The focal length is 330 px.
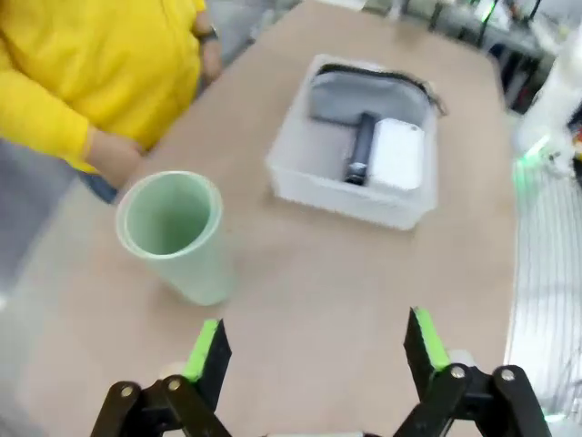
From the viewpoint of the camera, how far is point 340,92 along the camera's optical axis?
50.2 centimetres

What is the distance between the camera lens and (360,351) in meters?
0.363

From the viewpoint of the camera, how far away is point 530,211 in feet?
2.085

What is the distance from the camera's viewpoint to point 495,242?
1.451ft

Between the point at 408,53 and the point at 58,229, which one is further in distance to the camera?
the point at 58,229

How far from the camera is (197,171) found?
0.492 meters

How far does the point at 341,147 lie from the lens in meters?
0.523

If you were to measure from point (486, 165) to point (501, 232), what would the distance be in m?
0.144

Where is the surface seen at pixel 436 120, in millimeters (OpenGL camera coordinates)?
(282, 200, -579)

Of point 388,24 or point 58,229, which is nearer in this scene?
point 388,24

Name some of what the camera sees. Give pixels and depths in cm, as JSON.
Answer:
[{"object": "white basket", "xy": [336, 189], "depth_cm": 40.1}, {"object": "pale green cup", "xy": [173, 231], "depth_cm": 34.0}, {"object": "bare table", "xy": [301, 292], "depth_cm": 40.0}]

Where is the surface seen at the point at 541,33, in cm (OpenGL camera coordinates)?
(147.1, 111.7, -128.8)

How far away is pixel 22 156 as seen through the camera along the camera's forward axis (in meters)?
1.535

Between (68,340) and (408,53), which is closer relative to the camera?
(68,340)

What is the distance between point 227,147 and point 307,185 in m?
0.175

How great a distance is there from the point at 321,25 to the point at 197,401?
2.913 feet

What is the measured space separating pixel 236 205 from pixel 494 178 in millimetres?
446

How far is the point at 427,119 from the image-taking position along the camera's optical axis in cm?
47.7
